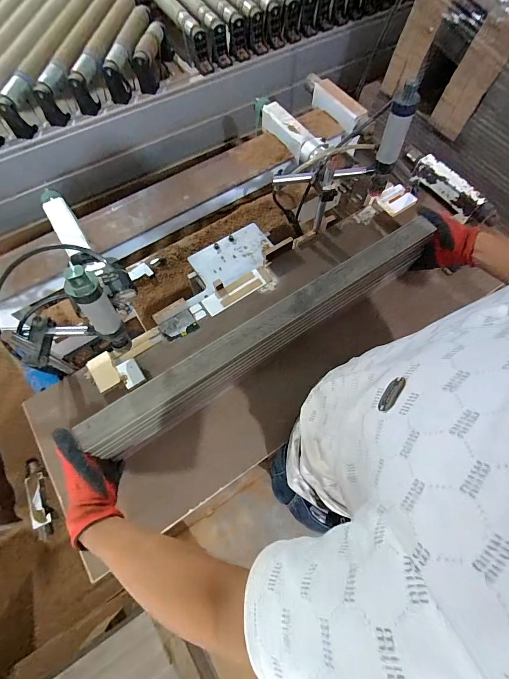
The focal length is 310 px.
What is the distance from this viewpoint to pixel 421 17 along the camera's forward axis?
106.1cm

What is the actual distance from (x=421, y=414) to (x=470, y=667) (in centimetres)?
12.1

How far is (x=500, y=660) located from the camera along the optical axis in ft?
0.36

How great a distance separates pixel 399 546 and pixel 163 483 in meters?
0.53

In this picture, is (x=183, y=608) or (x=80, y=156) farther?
(x=80, y=156)

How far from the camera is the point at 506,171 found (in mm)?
1094

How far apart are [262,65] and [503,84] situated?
85.5 cm

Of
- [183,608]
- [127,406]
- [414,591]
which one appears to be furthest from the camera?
[127,406]

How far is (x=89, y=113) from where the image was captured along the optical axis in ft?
3.56

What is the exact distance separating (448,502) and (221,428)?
0.54 meters

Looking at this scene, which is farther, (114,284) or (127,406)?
(114,284)

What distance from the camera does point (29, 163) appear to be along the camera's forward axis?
1.09 m

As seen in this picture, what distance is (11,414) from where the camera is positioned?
154.5cm

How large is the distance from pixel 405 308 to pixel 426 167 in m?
0.39

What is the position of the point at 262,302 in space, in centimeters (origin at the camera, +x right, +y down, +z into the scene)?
(1.9, -9.1, 75.9)

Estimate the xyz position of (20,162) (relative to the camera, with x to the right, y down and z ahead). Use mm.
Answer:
(-808, -611, 1077)

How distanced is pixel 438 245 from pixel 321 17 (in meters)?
1.30

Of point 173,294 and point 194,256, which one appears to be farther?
point 173,294

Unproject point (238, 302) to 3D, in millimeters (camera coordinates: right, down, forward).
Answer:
(-39, -89, 751)

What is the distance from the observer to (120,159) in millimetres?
1261

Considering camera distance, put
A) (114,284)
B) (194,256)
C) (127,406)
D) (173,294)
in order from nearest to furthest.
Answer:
(127,406) < (114,284) < (194,256) < (173,294)

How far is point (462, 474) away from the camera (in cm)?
16.3

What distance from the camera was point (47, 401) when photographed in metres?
0.65
